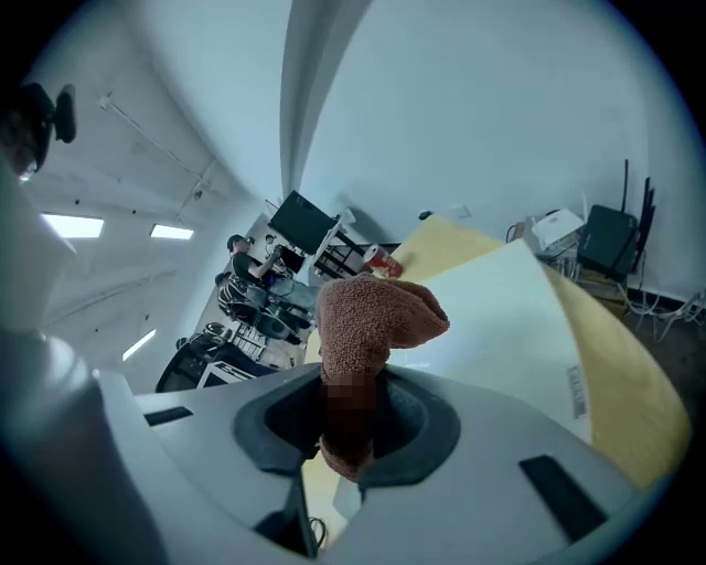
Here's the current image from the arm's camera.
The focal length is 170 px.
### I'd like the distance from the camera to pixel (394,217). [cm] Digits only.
137.2

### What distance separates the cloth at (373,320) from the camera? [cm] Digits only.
7.4

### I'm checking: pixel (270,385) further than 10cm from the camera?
No.

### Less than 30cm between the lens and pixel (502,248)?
Yes.

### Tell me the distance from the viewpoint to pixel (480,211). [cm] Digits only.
71.8

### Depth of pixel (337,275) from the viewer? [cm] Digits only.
187.6

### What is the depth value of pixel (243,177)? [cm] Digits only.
231.0

